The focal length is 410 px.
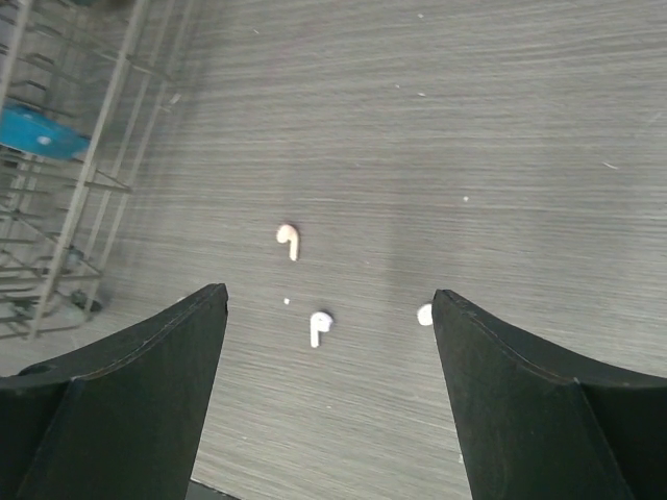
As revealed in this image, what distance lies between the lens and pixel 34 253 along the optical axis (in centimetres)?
48.6

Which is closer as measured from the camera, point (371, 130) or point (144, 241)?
point (371, 130)

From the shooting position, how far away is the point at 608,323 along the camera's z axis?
0.270 m

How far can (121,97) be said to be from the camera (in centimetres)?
43.9

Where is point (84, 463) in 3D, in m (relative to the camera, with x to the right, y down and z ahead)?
(-0.042, 0.036, 0.068)

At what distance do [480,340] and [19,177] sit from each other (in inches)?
23.31

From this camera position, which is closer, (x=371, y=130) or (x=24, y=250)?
(x=371, y=130)

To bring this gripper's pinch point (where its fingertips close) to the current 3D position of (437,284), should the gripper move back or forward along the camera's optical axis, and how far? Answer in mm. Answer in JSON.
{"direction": "forward", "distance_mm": 163}

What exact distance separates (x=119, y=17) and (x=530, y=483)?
526 millimetres

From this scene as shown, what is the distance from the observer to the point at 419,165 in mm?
320

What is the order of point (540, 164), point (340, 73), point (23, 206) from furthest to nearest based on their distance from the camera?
point (23, 206) → point (340, 73) → point (540, 164)

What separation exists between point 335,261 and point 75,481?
0.281 m

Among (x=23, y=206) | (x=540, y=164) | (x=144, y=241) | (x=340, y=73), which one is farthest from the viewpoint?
(x=23, y=206)

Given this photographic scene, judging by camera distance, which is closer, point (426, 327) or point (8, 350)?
point (426, 327)

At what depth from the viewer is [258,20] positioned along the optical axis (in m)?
0.379

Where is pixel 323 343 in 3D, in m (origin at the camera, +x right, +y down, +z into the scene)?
(-0.010, 0.079, 0.346)

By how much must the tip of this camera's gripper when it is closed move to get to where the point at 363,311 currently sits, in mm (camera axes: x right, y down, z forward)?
(26, 33, 184)

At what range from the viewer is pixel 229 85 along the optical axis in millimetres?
389

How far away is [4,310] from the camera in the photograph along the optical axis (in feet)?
1.234

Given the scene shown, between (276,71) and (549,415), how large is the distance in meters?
0.368

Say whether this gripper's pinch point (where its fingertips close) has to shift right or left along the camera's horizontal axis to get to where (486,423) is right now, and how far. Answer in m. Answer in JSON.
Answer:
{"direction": "right", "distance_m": 0.039}

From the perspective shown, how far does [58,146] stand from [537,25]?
0.376 m

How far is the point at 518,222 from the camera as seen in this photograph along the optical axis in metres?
0.292

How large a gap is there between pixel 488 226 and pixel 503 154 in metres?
0.054

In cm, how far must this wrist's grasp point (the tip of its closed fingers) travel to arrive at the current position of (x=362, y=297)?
18.8

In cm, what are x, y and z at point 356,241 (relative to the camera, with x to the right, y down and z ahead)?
(1.8, -0.7, 33.7)

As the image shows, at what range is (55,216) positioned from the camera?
0.474m
